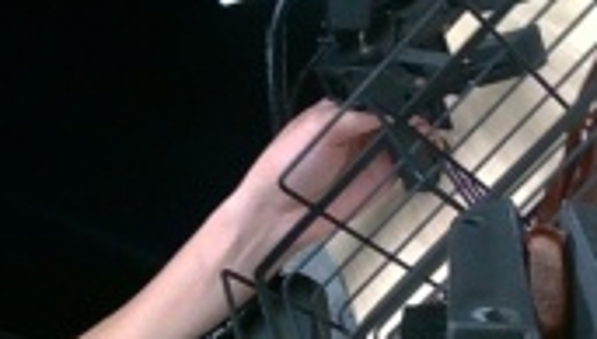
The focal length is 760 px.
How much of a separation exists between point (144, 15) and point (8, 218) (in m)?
0.40

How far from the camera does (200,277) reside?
48.3cm

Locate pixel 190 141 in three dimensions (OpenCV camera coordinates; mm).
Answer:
(-165, -44, 1292)

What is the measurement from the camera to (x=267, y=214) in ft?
1.54

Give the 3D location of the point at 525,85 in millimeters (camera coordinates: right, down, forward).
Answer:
(144, -54, 469)

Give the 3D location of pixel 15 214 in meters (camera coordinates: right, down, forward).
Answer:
(-0.430, 0.074, 1.303)

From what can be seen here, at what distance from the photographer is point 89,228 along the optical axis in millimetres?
1348

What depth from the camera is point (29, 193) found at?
4.245 ft

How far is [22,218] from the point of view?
1307 mm

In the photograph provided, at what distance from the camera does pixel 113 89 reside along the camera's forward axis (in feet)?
4.02

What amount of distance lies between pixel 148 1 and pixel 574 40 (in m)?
0.81

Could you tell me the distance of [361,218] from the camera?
0.53 meters

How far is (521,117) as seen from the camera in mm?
458

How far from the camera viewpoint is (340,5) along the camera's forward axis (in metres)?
0.42

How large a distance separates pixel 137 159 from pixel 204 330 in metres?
0.84
